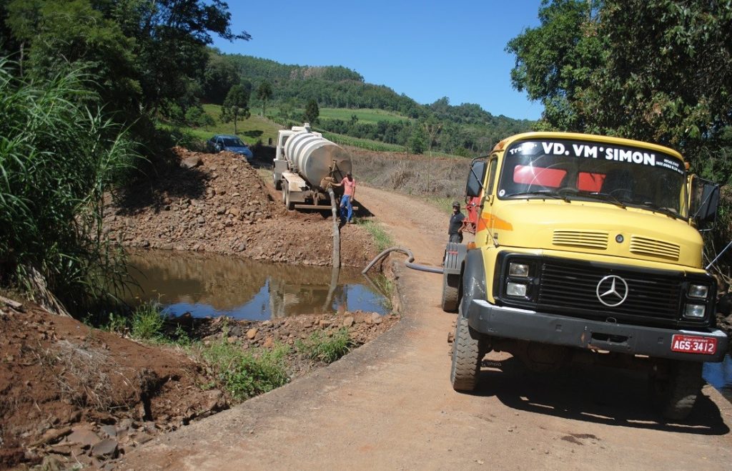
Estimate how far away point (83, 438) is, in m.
4.875
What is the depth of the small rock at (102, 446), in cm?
472.7
